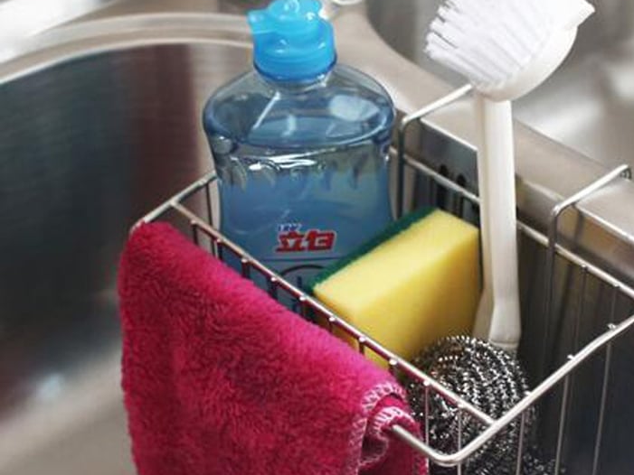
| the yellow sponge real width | 6.6 cm |
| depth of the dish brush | 89.3 cm |
